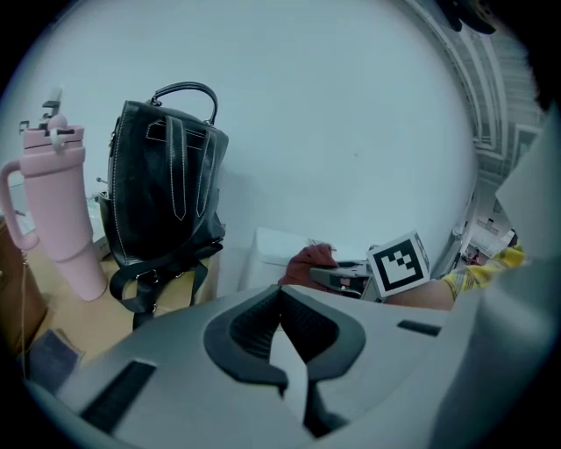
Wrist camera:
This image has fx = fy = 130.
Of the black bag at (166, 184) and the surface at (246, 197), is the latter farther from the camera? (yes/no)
Yes.
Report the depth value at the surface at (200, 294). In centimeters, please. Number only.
20.3
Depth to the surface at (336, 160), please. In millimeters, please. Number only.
433
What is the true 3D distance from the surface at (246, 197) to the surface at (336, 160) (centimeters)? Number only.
34.5
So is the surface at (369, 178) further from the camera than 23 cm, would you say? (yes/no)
Yes.
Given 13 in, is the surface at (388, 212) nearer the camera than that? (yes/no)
No.
